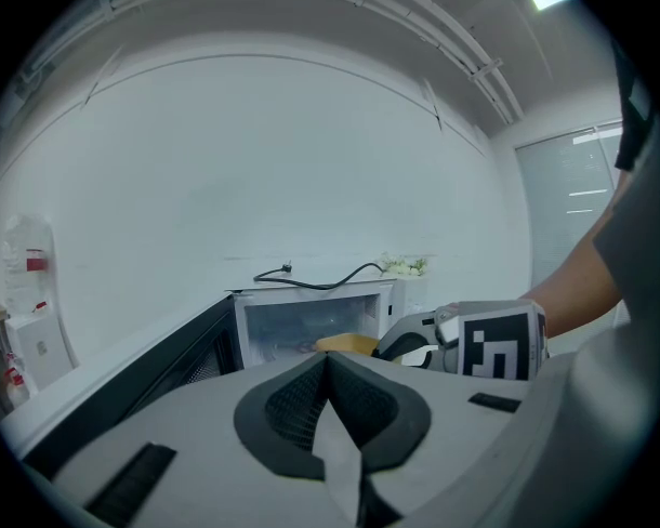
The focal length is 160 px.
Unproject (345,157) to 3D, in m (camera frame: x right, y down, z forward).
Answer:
(0.072, -0.487, 0.668)

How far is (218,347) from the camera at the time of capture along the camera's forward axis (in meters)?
0.183

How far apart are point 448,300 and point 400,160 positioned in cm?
91.3

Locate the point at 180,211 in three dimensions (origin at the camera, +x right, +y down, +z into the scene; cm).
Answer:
(-55.1, -19.7, 46.0)

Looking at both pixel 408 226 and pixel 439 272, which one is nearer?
pixel 408 226

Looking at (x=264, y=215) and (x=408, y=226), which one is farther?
(x=408, y=226)

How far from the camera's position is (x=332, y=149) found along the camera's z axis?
64.8cm

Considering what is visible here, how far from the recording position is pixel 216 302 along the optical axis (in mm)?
178

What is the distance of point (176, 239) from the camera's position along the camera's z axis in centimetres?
46.0

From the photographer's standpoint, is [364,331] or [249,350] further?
[364,331]

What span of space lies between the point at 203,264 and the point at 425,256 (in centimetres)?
103.9

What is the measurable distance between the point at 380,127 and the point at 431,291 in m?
0.983

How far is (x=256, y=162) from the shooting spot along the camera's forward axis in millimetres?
548

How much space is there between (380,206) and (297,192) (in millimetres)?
386

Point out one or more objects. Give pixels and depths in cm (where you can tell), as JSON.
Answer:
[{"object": "container", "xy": [344, 344]}, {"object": "microwave", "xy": [305, 309], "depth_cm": 57.0}]

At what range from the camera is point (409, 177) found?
795mm

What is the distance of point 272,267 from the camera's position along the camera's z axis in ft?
1.889

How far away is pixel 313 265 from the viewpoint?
0.626m
